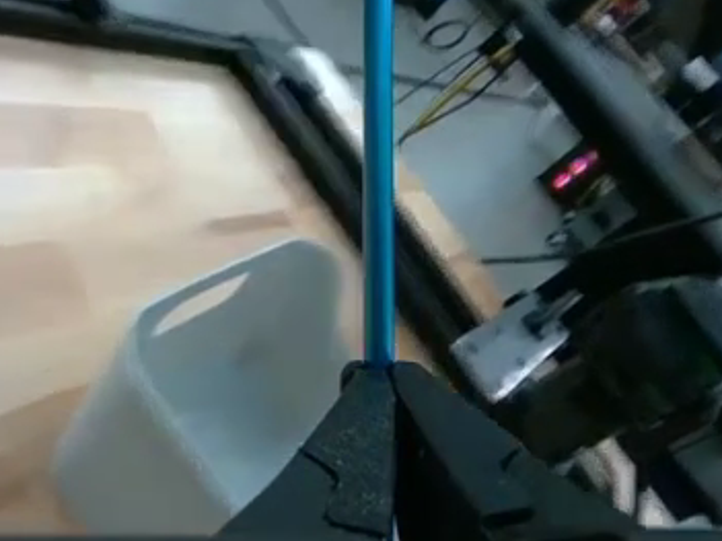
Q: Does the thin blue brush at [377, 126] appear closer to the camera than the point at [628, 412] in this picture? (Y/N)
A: Y
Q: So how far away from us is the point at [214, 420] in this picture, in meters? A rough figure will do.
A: 0.31 meters
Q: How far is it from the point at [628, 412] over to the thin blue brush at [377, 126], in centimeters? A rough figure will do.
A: 36 centimeters
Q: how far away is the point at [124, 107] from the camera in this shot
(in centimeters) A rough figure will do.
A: 41 centimeters
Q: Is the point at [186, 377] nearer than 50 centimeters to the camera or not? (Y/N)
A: Y
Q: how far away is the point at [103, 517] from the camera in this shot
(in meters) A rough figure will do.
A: 0.23 meters
